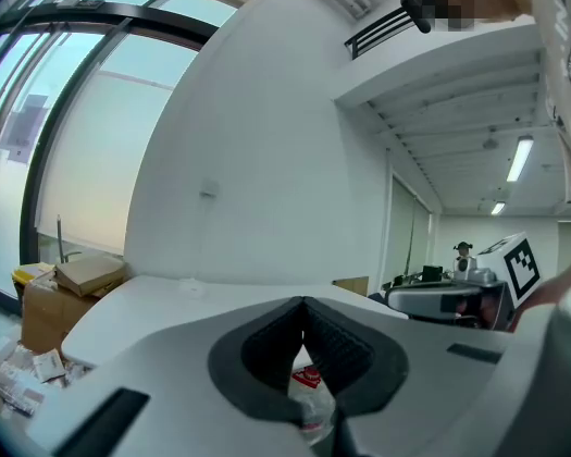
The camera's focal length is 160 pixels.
**Question:** How far away does the point at <245, 268> sit from the point where this was shot, in centimeters?
**Answer:** 95.1 cm

**Question:** Compute the depth of the point at <284, 83> in camera coordinates. (Unit: centimeters)
**Answer:** 96.6 cm

**Question:** I'm trying to figure out if the point at <422, 313> or the point at <306, 185> is closer to the camera. Which?
**Answer:** the point at <422, 313>

**Question:** Tell me: the point at <376, 167> or the point at <306, 155>, which is nearer the camera?
**Answer:** the point at <306, 155>

**Question:** please estimate depth for the point at <323, 271>
(Unit: centimeters)
**Answer:** 127.0 cm

